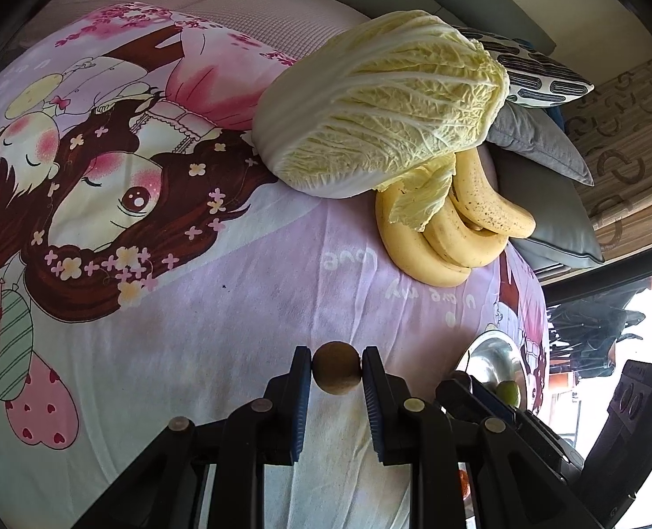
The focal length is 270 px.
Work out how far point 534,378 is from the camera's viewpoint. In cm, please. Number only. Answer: 35.2
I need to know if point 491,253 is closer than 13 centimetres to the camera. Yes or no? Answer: No
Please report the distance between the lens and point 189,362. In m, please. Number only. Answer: 0.139
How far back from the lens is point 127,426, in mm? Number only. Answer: 104
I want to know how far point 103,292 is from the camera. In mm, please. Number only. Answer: 123
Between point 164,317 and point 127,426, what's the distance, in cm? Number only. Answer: 7.3
